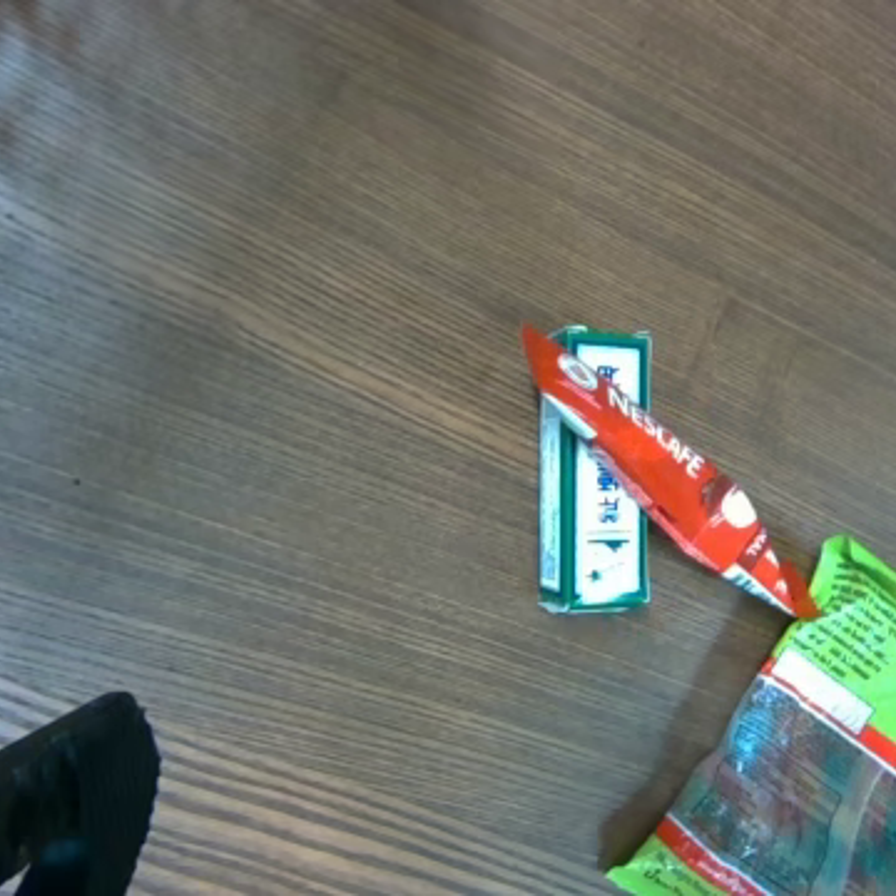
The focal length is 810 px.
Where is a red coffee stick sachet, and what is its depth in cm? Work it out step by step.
Position in the image: (688, 496)
Edges: (523, 330), (808, 615)
Size in pixels = √((808 - 523)² + (615 - 330)²) = 403 px
Physical size ≈ 15.3 cm
Depth = focal length × physical size / size in pixels = 810 × 15.3 / 403 = 30.8 cm
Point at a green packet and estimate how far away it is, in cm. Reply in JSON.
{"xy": [815, 812], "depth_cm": 31.4}
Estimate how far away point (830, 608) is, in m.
0.31
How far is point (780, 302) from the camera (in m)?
0.33
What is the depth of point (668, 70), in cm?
32.1
